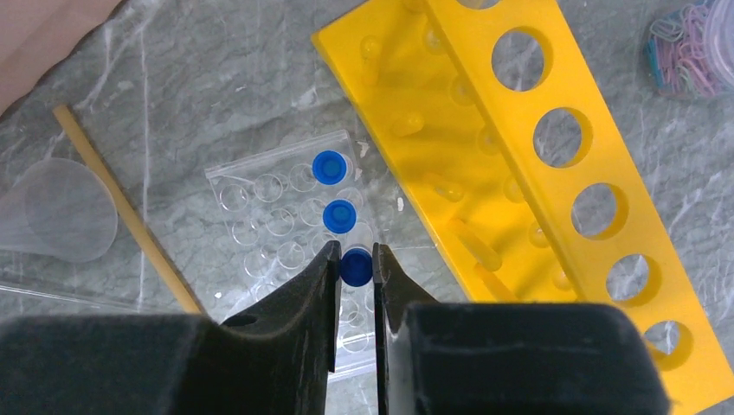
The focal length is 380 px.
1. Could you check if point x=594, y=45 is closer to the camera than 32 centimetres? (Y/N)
Y
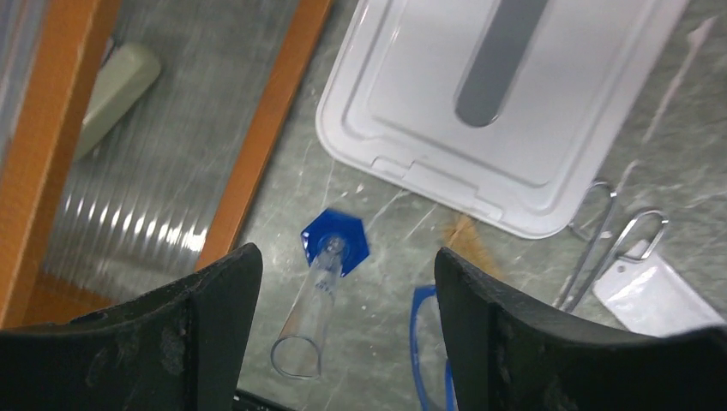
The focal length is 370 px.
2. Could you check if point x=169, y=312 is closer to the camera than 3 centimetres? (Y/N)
N
